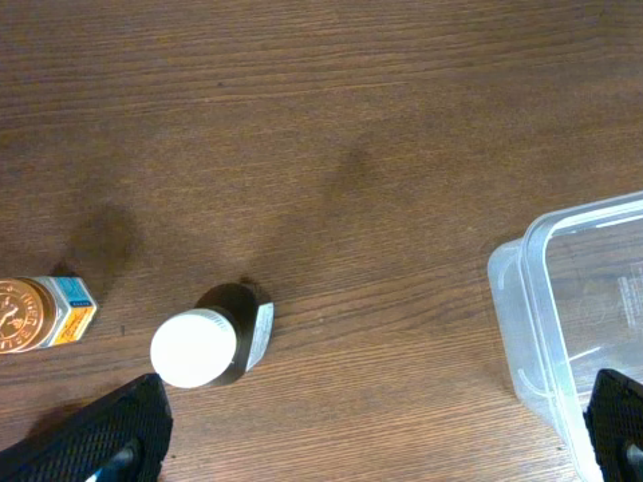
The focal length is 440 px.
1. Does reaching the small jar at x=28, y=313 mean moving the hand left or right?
Left.
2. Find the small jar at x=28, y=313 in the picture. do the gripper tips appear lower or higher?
Lower.
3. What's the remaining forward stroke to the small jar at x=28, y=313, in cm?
11.3cm.
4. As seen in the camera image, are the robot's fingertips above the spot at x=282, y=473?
Yes.
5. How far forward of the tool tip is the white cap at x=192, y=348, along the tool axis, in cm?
6.5cm.
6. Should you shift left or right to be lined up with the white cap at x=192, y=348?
Left.
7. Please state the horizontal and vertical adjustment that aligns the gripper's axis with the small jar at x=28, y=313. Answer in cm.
18.3cm left / 5.9cm down.
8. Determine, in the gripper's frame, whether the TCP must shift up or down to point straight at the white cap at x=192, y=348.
Down.
